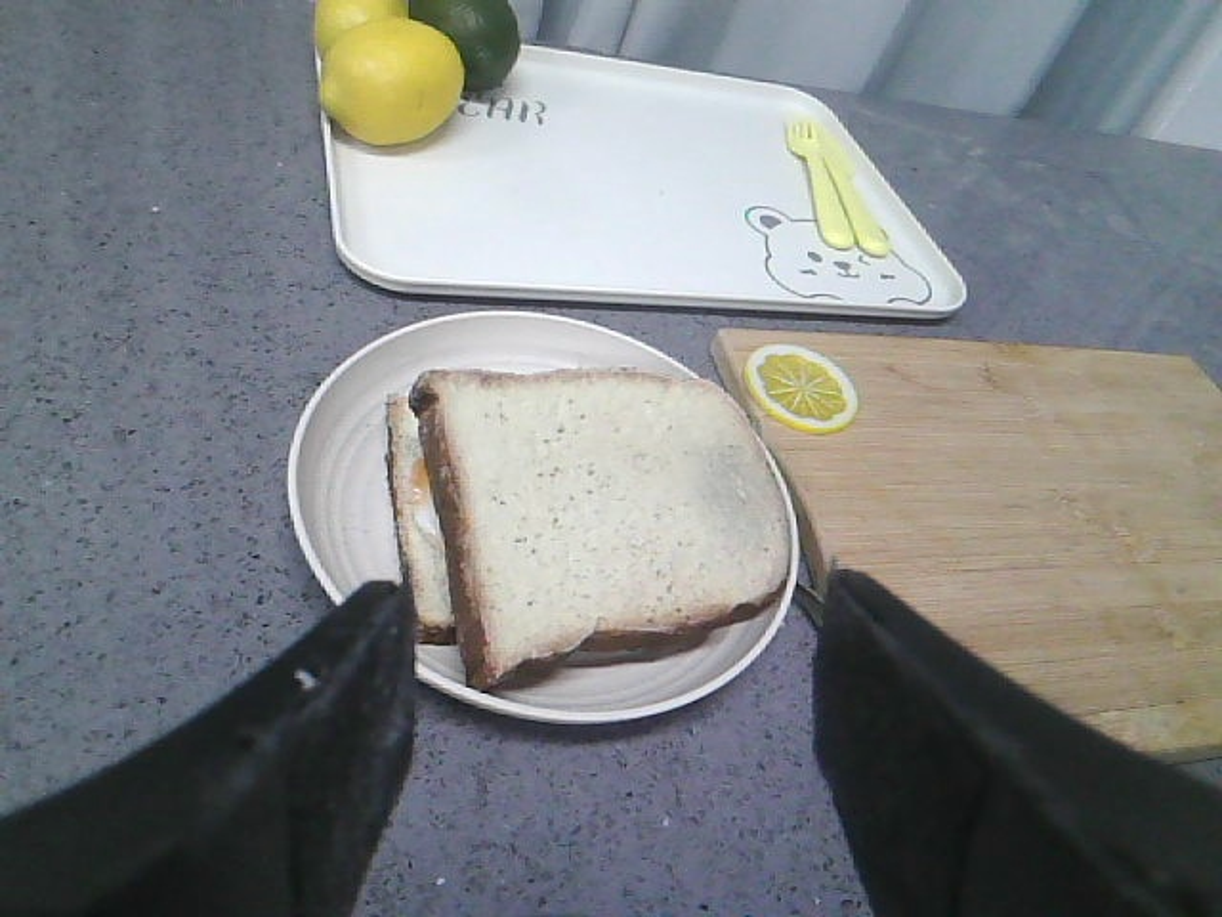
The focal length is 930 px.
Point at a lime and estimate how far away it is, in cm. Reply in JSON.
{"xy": [489, 58], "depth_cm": 55.1}
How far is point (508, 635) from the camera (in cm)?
29.2
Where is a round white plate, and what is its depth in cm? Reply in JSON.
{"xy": [337, 457], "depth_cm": 36.0}
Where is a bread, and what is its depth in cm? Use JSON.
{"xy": [608, 501], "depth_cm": 33.1}
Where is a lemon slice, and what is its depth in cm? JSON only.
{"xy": [795, 383], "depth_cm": 45.5}
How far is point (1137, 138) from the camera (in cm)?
87.4
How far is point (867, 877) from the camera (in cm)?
9.9
